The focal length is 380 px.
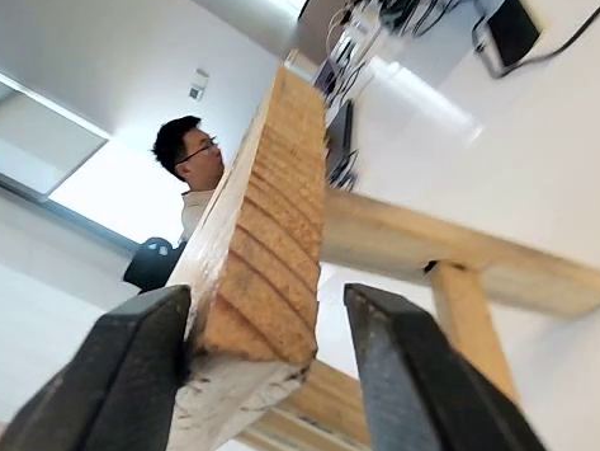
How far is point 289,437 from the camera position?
11.2 cm

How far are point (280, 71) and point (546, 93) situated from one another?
304 millimetres

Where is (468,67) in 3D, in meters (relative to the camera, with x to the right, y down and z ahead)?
(0.211, -0.194, 0.523)

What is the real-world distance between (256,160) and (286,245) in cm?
3.6

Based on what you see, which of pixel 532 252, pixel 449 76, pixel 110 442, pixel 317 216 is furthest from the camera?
pixel 449 76

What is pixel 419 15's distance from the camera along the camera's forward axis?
781 millimetres

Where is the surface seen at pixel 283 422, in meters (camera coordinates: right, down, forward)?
(-0.005, 0.059, 0.110)

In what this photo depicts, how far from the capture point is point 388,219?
158 millimetres

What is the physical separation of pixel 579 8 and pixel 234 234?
0.452 metres

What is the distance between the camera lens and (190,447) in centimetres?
10.3

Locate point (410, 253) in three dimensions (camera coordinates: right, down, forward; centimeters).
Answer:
(4.8, 1.2, 16.9)

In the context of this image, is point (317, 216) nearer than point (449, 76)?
Yes

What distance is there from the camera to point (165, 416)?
0.240 feet

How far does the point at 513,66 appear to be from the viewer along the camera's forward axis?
43.7cm

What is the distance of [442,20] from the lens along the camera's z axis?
2.213 feet

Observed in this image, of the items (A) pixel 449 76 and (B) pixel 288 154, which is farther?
(A) pixel 449 76

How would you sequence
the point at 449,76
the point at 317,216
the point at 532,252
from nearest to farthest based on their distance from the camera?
the point at 317,216, the point at 532,252, the point at 449,76

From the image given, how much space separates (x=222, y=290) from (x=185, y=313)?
0.047 feet

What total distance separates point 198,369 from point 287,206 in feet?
0.169

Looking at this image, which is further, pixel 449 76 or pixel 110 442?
pixel 449 76

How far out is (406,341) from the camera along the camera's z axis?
0.068 meters

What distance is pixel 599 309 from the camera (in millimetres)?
229

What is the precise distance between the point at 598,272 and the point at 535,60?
10.65 inches
